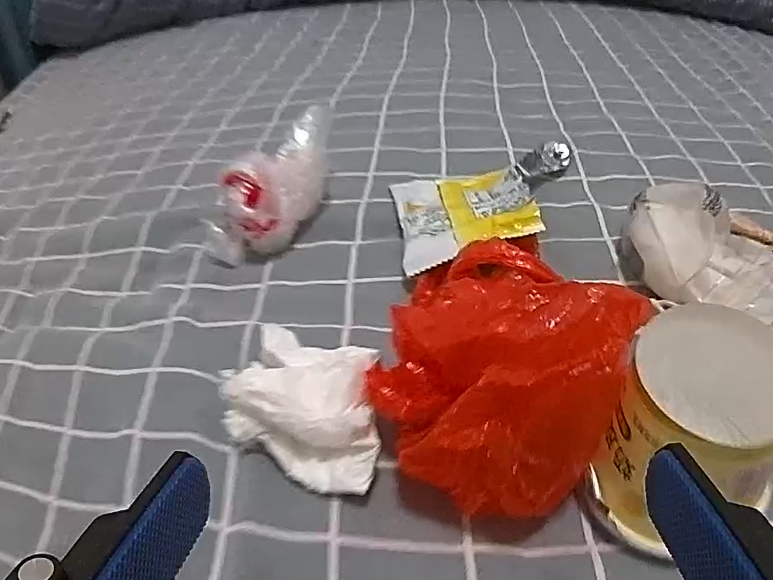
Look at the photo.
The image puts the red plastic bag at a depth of 0.167 m.
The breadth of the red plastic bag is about 0.083 m.
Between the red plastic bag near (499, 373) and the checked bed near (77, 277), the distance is 0.292 m.
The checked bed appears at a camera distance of 0.306 m.
